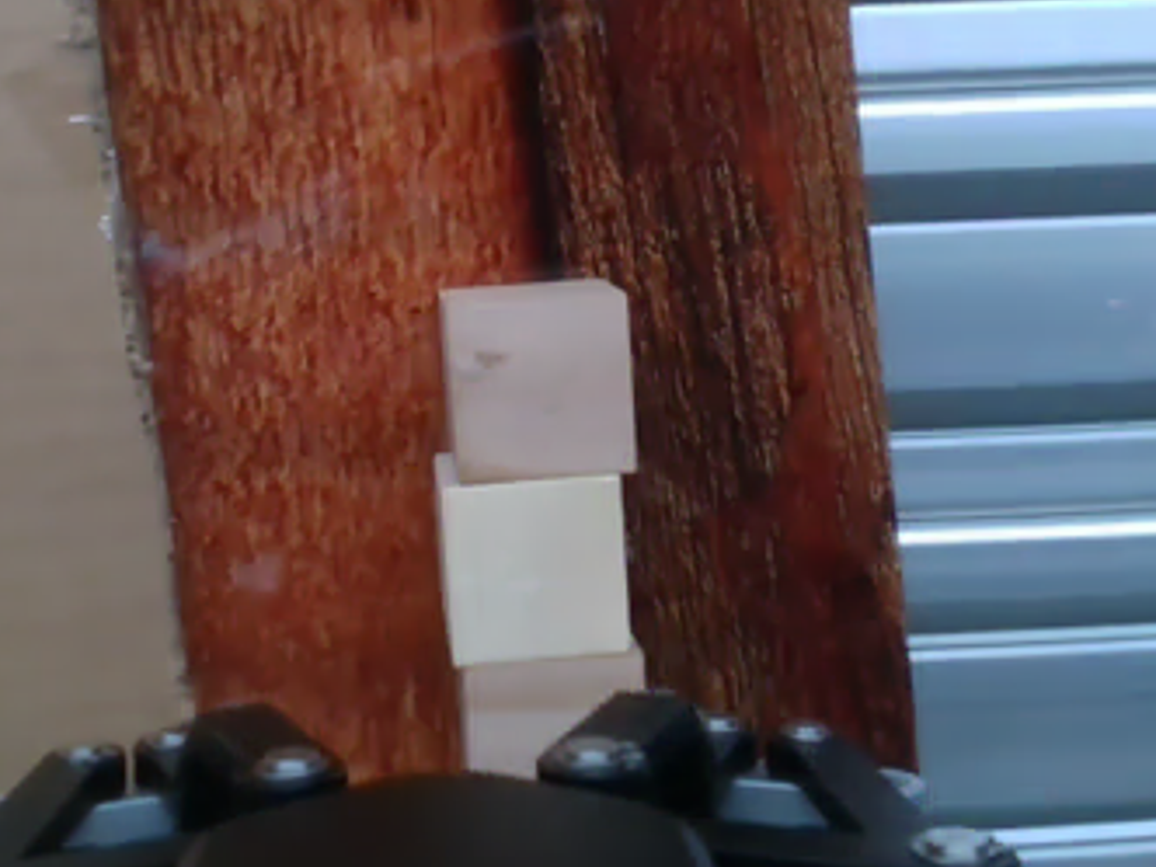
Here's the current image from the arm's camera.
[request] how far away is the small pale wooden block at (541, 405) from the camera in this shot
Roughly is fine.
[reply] 26 cm
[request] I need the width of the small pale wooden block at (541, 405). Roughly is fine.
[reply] 3 cm
